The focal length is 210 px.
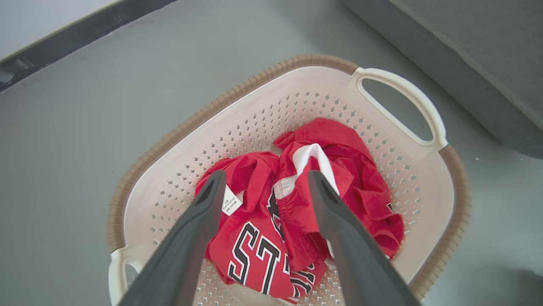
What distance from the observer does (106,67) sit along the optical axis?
0.41m

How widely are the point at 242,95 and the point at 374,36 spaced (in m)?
0.41

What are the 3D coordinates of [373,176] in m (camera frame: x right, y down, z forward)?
(0.133, 0.016, 0.265)

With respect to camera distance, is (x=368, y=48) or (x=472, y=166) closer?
(x=472, y=166)

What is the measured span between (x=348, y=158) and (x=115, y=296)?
27.7 cm

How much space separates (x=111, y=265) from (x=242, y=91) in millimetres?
189

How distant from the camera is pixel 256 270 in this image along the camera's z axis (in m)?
0.21

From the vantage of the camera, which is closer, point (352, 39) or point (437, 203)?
point (437, 203)

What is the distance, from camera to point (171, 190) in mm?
234

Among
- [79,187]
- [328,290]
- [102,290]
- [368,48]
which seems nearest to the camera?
[328,290]

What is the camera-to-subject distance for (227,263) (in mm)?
224

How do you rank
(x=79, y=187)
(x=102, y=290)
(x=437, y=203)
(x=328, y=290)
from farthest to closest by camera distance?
1. (x=79, y=187)
2. (x=102, y=290)
3. (x=328, y=290)
4. (x=437, y=203)

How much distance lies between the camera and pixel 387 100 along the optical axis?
1.297ft

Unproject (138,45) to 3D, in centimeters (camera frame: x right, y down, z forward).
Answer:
(-29.0, -25.8, 42.9)

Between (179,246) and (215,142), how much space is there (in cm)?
18.9

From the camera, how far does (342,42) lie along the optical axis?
44.1 cm

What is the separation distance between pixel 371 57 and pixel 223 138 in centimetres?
38.4

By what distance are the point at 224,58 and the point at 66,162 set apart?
1.159 ft

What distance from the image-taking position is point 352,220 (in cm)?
7.1

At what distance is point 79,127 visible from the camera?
36.9 centimetres

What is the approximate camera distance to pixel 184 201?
0.874 feet

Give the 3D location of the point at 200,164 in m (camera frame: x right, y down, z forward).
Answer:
(-0.088, 0.001, 0.254)

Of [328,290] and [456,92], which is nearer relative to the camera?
[328,290]
